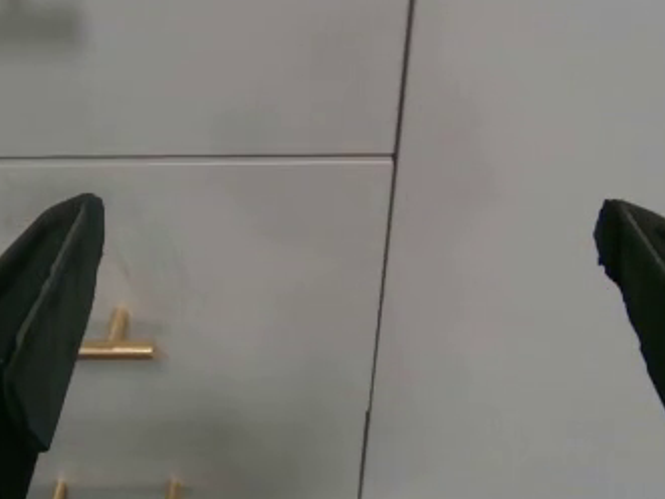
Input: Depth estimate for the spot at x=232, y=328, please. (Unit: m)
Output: It's roughly 0.397 m from the lens.
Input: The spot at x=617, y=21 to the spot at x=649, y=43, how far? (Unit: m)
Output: Looks like 0.019 m.
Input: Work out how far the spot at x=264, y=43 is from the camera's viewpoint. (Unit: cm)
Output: Approximately 25.9 cm.
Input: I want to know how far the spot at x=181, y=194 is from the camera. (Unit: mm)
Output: Approximately 315 mm.
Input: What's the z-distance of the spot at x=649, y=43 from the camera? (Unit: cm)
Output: 26.7 cm, roughly.
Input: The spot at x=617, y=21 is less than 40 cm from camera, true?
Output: Yep.
